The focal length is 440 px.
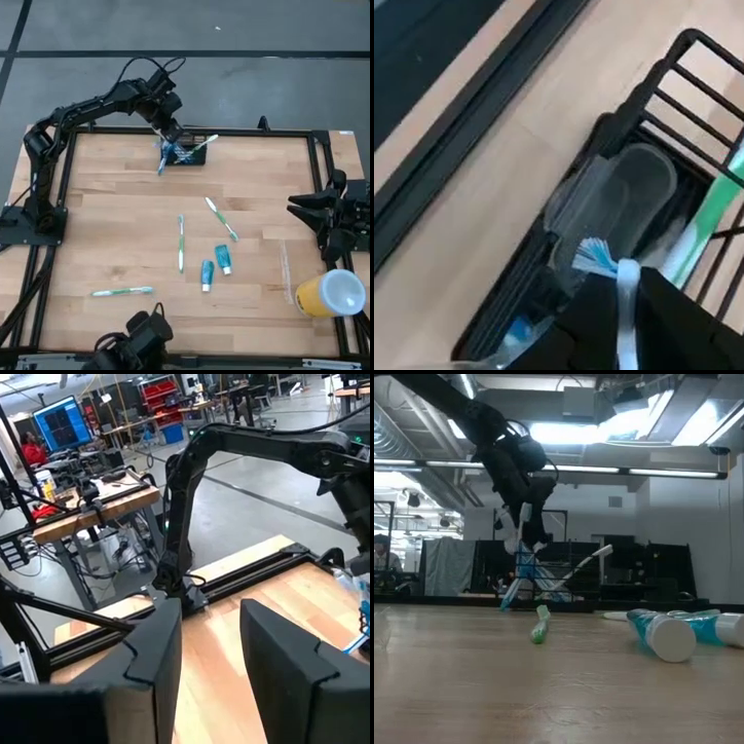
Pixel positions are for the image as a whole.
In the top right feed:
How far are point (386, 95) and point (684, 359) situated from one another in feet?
1.990

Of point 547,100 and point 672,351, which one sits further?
point 547,100

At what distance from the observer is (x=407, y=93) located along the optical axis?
603 millimetres

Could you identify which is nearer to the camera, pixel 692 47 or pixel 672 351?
pixel 672 351

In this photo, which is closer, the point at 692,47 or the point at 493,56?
the point at 493,56

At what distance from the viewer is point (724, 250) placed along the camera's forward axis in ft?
0.783

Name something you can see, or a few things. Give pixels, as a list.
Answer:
- blue-and-white toothbrush [597, 253]
- toothbrushing station [740, 165]

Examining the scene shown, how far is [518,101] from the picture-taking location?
248 millimetres

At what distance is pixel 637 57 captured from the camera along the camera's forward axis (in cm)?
26.7

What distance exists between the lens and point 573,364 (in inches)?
2.35

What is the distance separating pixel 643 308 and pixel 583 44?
8.17 inches

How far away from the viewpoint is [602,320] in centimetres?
7.4

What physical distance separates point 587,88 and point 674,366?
209 millimetres

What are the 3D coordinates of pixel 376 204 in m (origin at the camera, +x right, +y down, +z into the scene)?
(-0.088, 0.009, 0.217)

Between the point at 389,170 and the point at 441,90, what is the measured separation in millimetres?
49

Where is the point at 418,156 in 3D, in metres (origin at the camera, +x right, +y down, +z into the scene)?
(-0.070, -0.014, 0.224)

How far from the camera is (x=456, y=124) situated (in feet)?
0.764

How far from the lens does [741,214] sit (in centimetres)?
25.1
